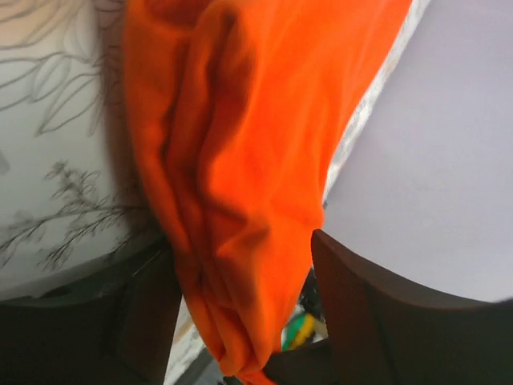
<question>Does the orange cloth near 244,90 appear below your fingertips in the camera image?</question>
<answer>No.</answer>
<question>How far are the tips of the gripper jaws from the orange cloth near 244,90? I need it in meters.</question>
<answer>Approx. 0.078 m.</answer>
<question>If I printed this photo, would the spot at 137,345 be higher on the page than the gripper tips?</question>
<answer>No.</answer>
